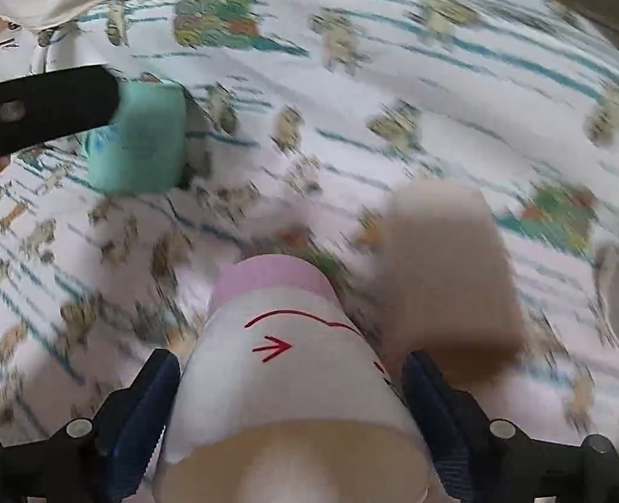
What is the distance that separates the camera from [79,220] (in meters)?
0.277

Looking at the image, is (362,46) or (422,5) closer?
(422,5)

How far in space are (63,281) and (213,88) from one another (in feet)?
0.666

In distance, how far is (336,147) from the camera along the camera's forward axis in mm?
293

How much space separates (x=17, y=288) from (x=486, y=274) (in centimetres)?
32.9

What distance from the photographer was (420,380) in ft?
0.308

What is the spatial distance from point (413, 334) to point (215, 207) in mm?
187

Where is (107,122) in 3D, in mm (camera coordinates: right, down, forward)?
(-56, -36, 87)

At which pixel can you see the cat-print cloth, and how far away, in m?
(411, 106), 0.244 m

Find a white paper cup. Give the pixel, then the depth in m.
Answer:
(291, 393), 0.073 m

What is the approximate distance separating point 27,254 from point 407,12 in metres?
0.350

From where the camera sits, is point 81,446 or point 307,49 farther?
point 307,49

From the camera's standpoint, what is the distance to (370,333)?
0.211 metres

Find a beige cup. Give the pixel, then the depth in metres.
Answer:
[447, 279], 0.157 metres

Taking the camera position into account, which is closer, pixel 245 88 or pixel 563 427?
pixel 563 427

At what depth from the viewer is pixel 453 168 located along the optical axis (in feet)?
0.879

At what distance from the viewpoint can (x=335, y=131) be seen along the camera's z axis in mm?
284

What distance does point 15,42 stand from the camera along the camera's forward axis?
0.298 m

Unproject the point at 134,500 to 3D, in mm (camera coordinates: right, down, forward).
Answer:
(-91, 132, 146)

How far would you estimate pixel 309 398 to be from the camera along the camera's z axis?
72mm
